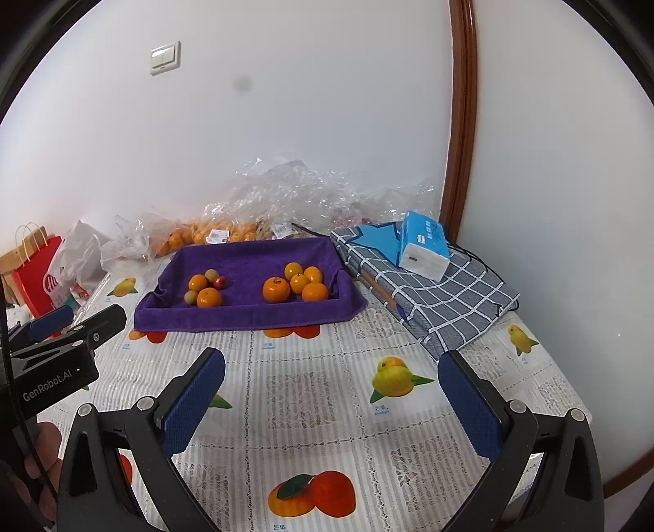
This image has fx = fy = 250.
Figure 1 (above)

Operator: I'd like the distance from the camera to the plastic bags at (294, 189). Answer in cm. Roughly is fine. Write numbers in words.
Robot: Fifty-eight centimetres
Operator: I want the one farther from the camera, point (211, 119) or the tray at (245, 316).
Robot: Point (211, 119)
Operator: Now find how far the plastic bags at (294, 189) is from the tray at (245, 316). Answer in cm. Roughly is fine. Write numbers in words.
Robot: Thirty-seven centimetres
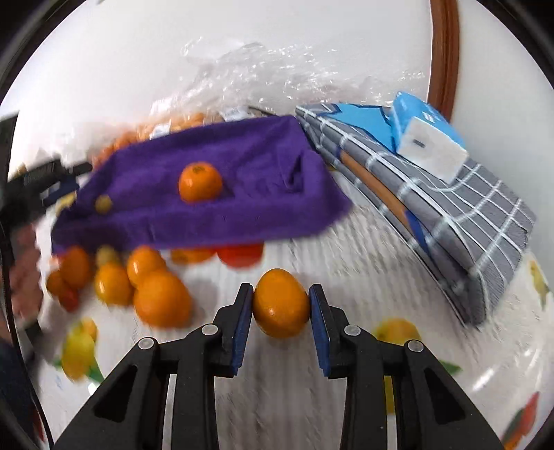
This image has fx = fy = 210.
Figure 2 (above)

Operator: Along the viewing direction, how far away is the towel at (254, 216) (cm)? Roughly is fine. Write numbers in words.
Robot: Fifteen centimetres
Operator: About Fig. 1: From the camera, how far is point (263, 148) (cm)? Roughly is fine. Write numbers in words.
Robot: Fifty-five centimetres
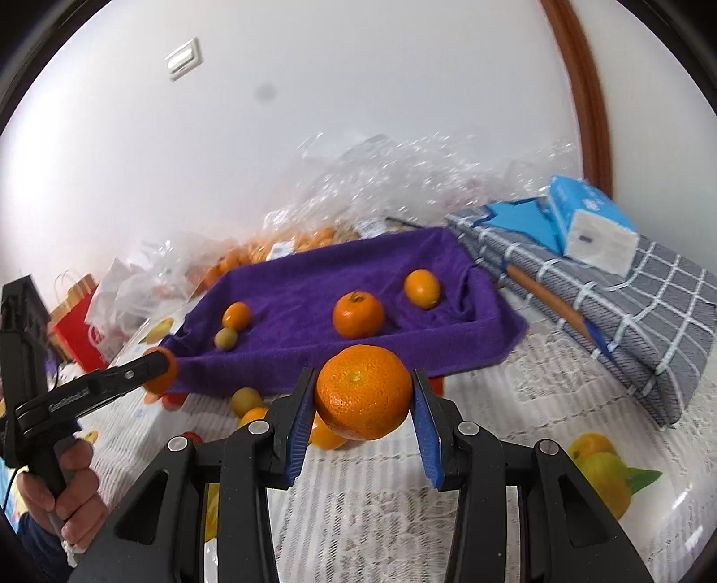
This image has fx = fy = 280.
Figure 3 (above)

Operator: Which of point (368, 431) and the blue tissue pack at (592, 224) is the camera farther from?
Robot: The blue tissue pack at (592, 224)
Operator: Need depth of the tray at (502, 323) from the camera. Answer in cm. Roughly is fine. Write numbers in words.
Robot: Eighteen centimetres
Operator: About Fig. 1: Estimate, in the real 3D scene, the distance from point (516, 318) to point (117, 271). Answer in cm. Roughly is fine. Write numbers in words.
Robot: Eighty-seven centimetres
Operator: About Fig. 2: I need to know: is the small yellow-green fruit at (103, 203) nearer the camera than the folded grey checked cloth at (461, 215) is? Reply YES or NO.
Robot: NO
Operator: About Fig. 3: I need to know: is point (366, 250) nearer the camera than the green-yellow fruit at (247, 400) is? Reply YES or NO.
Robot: NO
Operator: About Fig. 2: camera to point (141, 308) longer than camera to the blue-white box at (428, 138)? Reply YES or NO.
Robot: NO
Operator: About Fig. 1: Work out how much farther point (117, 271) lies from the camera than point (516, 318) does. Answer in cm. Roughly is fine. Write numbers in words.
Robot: Eight centimetres
